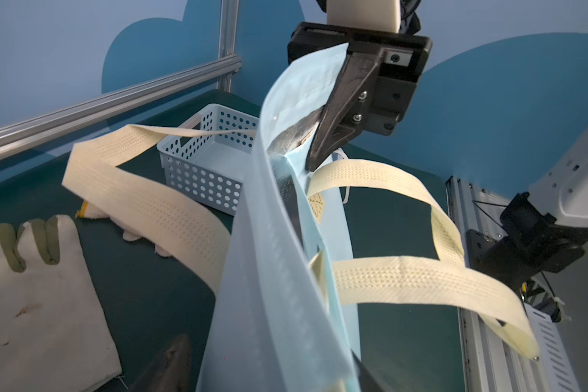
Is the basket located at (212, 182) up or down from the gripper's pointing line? Down.
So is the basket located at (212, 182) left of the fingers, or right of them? Left.
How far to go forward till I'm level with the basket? 0.305 m.
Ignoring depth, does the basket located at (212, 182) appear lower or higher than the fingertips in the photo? Higher.
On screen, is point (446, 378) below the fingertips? Yes.
